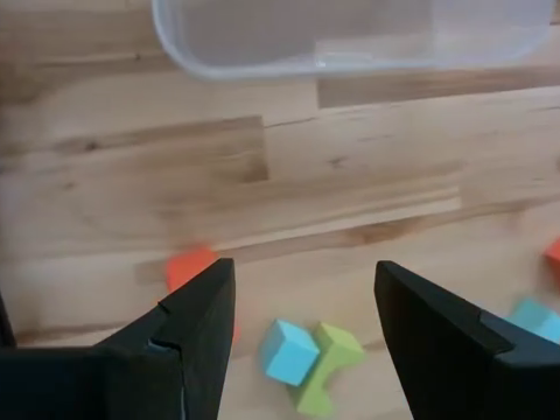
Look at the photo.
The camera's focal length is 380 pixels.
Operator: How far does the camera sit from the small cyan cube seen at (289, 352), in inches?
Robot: Roughly 10.5 inches.
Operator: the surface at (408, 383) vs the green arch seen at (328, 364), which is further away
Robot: The green arch seen at (328, 364).
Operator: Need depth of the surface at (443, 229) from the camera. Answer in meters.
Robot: Roughly 0.304 meters.
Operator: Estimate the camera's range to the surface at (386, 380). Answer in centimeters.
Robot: Roughly 32.7 centimeters.
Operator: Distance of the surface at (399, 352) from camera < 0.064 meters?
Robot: No.
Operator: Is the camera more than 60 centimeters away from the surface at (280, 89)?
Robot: No.
